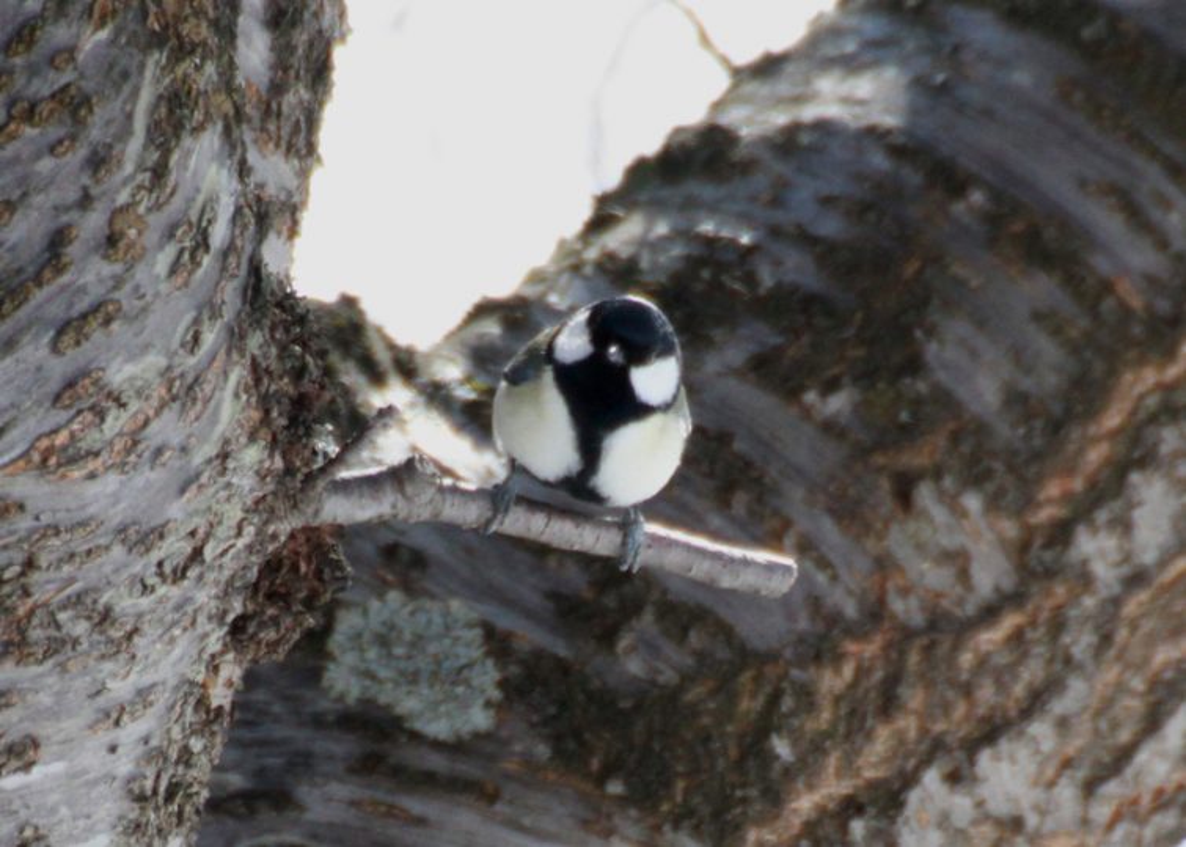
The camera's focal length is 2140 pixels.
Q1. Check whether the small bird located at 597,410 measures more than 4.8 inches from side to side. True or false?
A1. False

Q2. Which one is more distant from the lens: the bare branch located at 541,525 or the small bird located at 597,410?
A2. The small bird

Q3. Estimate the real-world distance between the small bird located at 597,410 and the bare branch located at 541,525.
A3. About 5.6 inches

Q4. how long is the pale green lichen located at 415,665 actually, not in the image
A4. About 1.8 inches

